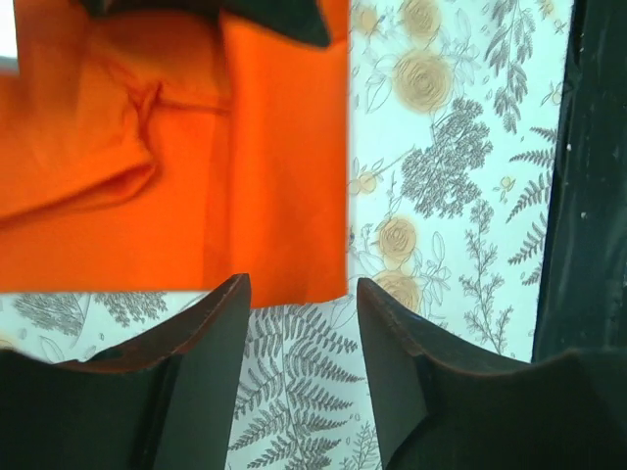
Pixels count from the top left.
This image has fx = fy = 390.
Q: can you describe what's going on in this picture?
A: a bright orange piece of cloth, partly folded, lies on a white surface printed with grey leaves and yellowish flowers. two dark gripper fingers reach in from the bottom, and another dark, blurry shape hangs over the cloth at the top.
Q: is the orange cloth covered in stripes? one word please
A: no
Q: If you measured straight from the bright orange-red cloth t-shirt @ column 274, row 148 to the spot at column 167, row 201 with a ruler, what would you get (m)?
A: 0.069
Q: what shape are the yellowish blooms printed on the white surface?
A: roughly round
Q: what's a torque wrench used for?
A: it's used to tighten a bolt or nut to a specific torque.
